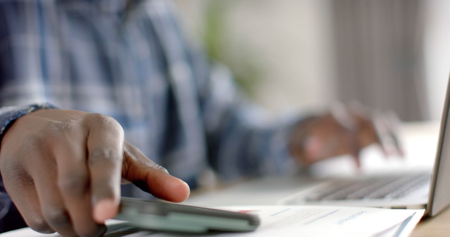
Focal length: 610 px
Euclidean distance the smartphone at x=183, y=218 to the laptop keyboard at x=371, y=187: 328 millimeters
